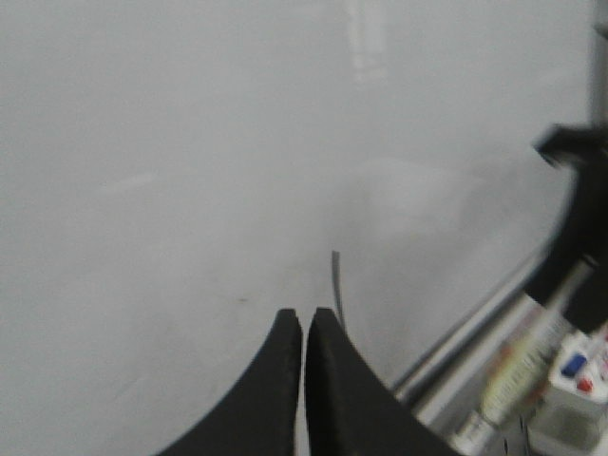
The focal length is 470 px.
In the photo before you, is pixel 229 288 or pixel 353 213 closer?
pixel 229 288

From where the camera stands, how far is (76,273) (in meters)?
0.192

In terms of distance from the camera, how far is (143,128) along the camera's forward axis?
206 mm

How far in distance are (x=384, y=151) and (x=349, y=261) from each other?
77 mm

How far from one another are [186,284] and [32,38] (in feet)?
0.393

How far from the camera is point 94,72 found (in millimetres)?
192

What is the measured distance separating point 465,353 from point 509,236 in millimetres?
119

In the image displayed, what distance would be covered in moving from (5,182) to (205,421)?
15.0 cm

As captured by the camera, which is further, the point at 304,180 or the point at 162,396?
the point at 304,180

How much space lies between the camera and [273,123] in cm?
25.0

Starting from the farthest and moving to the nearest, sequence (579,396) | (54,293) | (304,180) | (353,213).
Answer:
(579,396), (353,213), (304,180), (54,293)

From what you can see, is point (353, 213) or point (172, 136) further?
point (353, 213)

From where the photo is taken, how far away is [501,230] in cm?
43.5

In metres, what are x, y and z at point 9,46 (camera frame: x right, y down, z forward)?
(-0.109, -0.060, 0.174)

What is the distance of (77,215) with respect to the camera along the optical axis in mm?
191

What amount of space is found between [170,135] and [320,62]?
0.335 feet

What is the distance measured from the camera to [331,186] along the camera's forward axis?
283mm

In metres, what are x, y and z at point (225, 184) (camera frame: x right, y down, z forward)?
(-0.040, -0.012, 0.235)

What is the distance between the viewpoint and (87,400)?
198mm

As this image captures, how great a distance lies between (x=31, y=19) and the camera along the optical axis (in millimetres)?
178

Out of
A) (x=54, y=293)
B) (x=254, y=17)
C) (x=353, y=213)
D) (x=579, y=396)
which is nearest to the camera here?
(x=54, y=293)

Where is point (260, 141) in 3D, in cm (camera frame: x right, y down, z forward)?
(-2.3, -3.6, 24.7)
